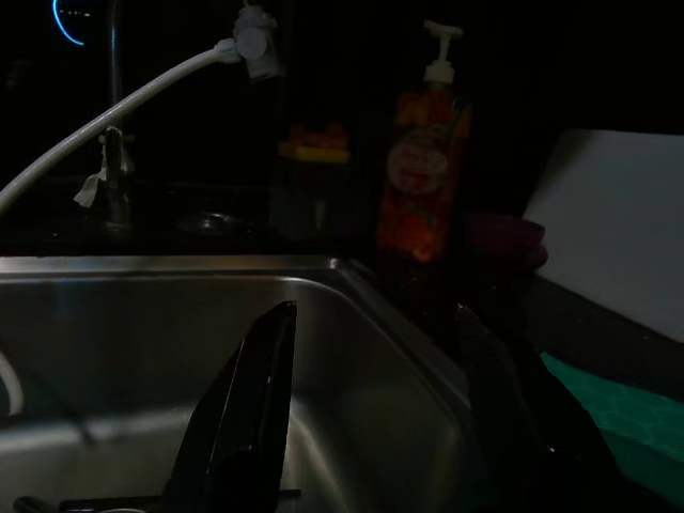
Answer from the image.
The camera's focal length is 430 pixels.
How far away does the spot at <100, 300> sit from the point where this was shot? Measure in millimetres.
450
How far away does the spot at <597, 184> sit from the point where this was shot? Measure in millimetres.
524
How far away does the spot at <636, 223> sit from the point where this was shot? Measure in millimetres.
481
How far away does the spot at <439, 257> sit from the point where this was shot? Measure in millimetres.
546
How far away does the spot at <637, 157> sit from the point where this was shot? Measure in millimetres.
494
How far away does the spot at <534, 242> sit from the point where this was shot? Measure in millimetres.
508
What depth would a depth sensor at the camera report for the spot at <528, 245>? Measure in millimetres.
506
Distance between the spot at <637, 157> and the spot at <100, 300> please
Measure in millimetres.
620
